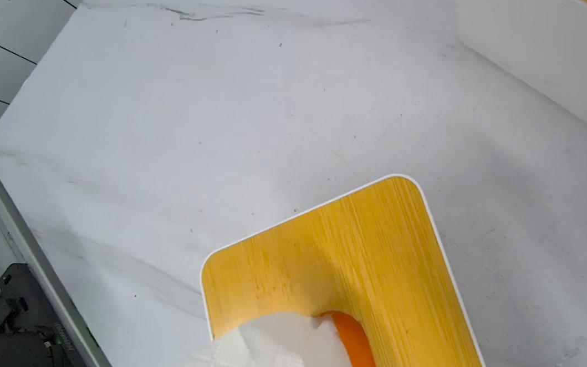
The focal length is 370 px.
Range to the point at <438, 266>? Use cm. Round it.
16 centimeters or so.

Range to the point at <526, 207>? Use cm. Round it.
23 centimeters or so.

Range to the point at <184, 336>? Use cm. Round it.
33 centimeters or so.

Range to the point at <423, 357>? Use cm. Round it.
15 centimeters or so.

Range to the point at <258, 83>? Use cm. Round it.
35 centimeters or so.

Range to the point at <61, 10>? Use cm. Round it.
51 centimeters or so.

